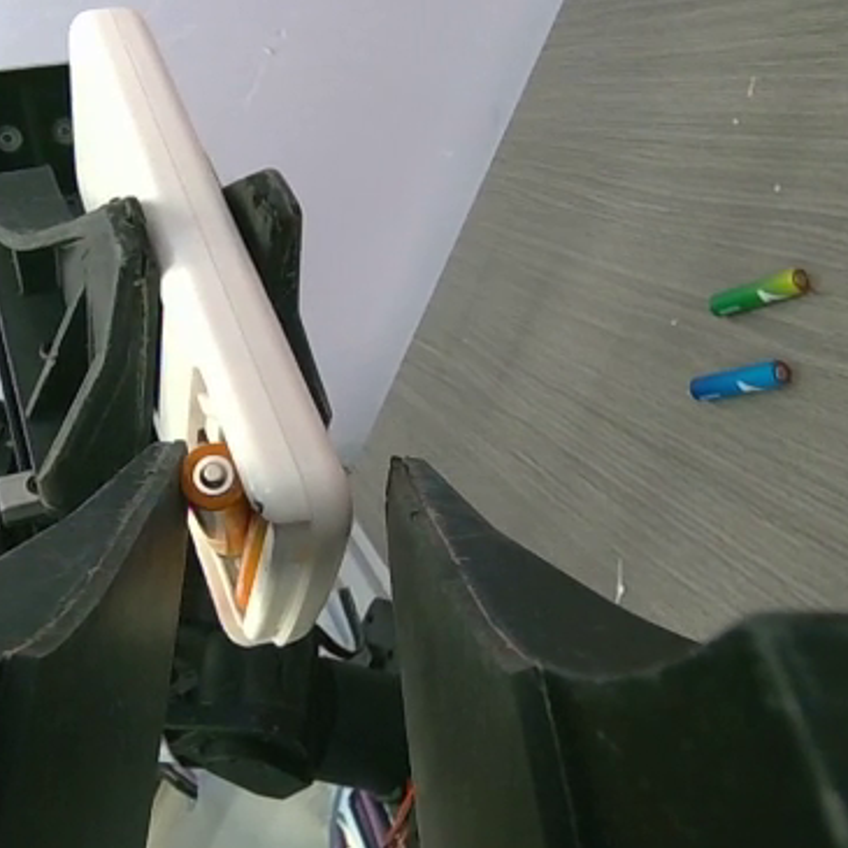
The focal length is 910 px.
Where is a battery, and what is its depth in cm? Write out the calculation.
Position in the image: (767, 375)
Endpoints: (690, 388), (791, 372)
Size in pixels = √((791 − 690)² + (388 − 372)²) = 102 px
True size ≈ 4.2 cm
Distance from the camera = focal length × true size / size in pixels = 910 × 4.2 / 102 = 37.5 cm
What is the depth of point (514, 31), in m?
0.69
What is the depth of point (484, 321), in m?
0.59
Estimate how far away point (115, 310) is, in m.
0.16
